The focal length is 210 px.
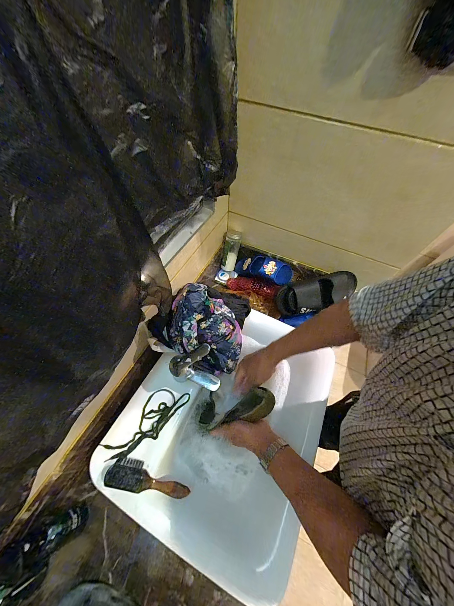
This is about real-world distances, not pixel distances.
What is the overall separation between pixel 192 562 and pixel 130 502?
0.528 feet

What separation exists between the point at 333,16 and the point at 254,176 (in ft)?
1.05

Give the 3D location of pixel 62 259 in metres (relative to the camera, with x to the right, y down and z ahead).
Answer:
(-0.257, -0.068, 0.322)

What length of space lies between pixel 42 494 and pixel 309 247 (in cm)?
96.8

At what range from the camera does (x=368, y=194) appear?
553mm

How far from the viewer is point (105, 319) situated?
374 millimetres

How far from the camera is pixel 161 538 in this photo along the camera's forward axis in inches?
15.97

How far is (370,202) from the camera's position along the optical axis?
562mm

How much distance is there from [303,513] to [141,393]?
410 millimetres

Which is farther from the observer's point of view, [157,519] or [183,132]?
[157,519]

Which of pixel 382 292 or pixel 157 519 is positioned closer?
pixel 382 292

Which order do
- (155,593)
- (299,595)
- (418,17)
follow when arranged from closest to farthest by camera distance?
1. (418,17)
2. (155,593)
3. (299,595)

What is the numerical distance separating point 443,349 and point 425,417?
0.08 m

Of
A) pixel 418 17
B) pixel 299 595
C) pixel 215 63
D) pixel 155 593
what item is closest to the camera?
pixel 215 63

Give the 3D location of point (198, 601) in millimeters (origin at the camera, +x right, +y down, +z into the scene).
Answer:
(-59, 629, 435)

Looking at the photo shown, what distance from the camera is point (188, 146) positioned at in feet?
1.22

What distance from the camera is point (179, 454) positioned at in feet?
1.68

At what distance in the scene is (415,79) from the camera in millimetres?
390

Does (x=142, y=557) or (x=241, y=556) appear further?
(x=142, y=557)

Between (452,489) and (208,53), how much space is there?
58.6cm

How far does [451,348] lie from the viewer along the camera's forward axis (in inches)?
8.50

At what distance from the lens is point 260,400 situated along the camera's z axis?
46.8 centimetres

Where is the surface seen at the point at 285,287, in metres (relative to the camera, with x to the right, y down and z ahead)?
(0.194, -0.053, 0.684)
